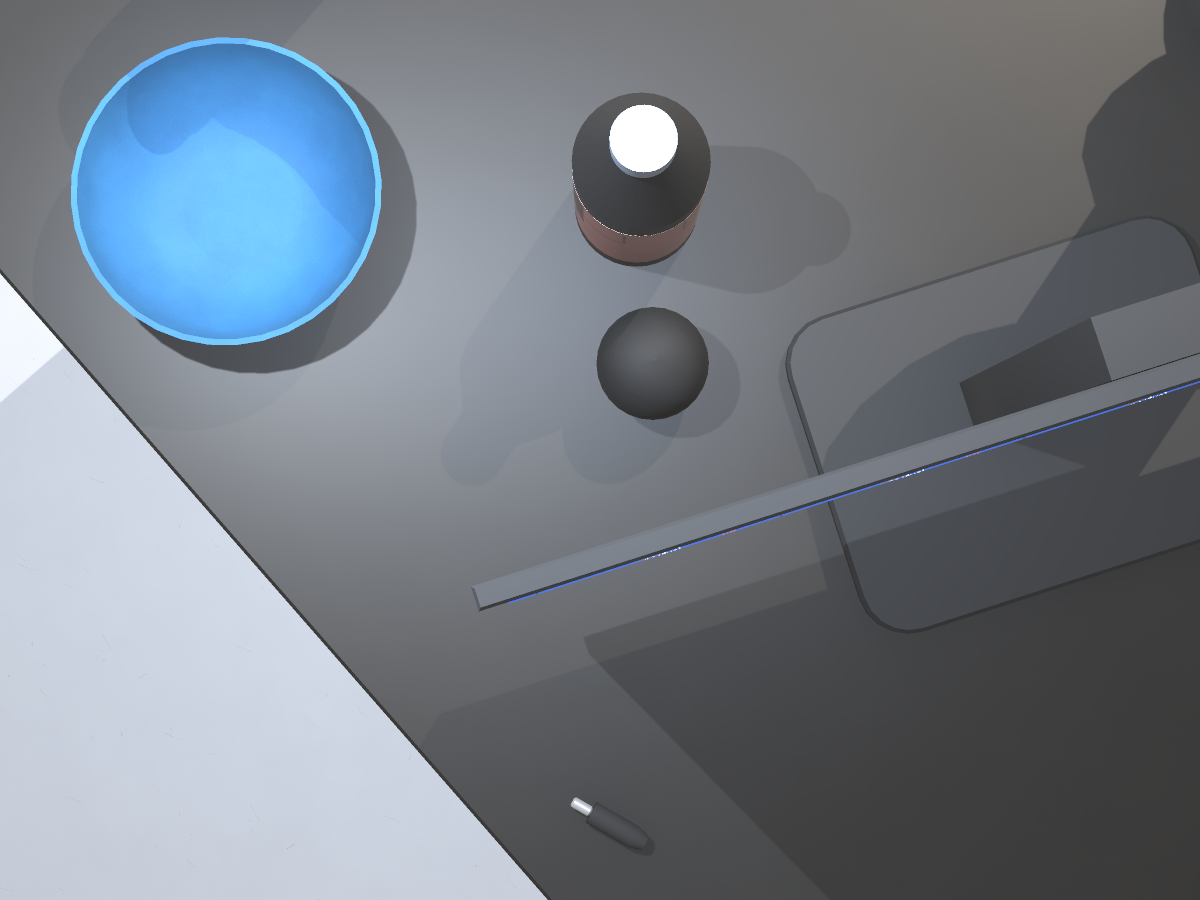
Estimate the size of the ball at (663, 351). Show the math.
Real size ≈ 5.5 cm
Edges: (613, 402), (691, 324)
Size in pixels = √((691 - 613)² + (402 - 324)²) = 110 px
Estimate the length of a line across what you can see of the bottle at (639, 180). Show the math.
Real size ≈ 6.2 cm
Edges: (573, 180), (707, 180)
Size in pixels = 707 - 573 = 134 px
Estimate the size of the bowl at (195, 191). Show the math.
Real size ≈ 15.3 cm
Edges: (71, 191), (380, 191)
Size in pixels = 380 - 71 = 309 px
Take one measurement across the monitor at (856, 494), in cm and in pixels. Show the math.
Real size ≈ 16.5 cm
Edges: (803, 326), (900, 632)
Size in pixels = √((900 - 803)² + (632 - 326)²) = 321 px
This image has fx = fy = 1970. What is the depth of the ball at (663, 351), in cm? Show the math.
Depth = focal length × real size / size in pixels = 1970 × 5.5 / 110 = 98.5 cm
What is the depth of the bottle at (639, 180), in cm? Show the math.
Depth = focal length × real size / size in pixels = 1970 × 6.2 / 134 = 91.1 cm
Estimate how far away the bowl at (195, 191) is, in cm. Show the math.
Depth = focal length × real size / size in pixels = 1970 × 15.3 / 309 = 97.5 cm
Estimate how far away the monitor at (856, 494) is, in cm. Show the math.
Depth = focal length × real size / size in pixels = 1970 × 16.5 / 321 = 101.3 cm
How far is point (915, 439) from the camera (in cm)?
100.8
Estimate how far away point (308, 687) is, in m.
1.66
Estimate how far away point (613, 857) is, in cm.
100.6
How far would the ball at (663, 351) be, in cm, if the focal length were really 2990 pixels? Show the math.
Depth = focal length × real size / size in pixels = 2990 × 5.5 / 110 = 149.5 cm
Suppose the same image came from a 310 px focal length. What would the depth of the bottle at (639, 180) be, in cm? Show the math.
Depth = focal length × real size / size in pixels = 310 × 6.2 / 134 = 14.3 cm
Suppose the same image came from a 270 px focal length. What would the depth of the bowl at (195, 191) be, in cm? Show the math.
Depth = focal length × real size / size in pixels = 270 × 15.3 / 309 = 13.4 cm
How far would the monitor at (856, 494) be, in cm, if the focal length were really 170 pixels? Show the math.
Depth = focal length × real size / size in pixels = 170 × 16.5 / 321 = 8.7 cm
